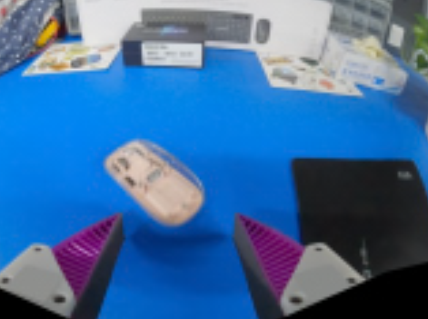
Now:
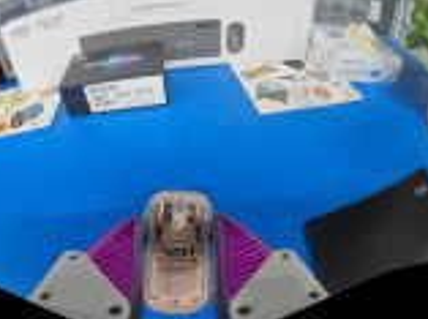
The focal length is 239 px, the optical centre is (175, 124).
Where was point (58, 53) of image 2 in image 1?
[122, 19]
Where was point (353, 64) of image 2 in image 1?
[357, 67]
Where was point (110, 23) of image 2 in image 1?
[167, 3]
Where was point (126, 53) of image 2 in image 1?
[176, 27]
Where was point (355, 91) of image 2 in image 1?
[357, 90]
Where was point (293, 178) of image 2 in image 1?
[287, 129]
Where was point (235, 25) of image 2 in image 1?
[264, 21]
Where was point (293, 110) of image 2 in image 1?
[298, 89]
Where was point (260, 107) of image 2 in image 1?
[272, 82]
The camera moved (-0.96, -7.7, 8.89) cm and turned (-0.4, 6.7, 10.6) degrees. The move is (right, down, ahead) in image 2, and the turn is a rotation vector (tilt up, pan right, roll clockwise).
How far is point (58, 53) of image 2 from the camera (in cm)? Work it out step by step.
In image 1: (122, 19)
Lens distortion: too large to triangulate
Depth ≈ 34.7 cm
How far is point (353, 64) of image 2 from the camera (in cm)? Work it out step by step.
In image 1: (357, 67)
Lens distortion: too large to triangulate
Depth ≈ 31.6 cm
